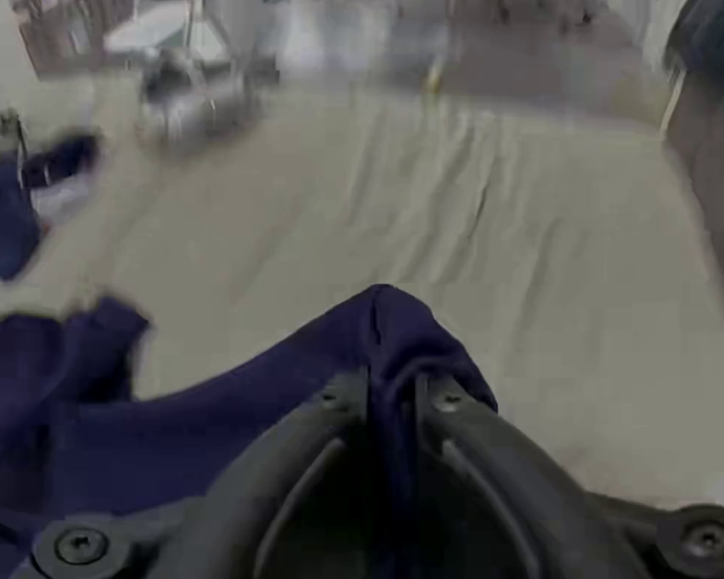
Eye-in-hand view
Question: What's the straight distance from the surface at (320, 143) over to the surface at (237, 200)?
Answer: 178 mm

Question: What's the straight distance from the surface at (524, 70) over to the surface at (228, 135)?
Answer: 1798 mm

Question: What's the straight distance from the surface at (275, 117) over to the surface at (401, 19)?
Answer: 2202 mm

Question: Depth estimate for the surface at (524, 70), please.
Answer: 1853 mm

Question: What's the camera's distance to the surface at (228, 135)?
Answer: 696 mm

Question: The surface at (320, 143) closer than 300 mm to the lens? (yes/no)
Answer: no

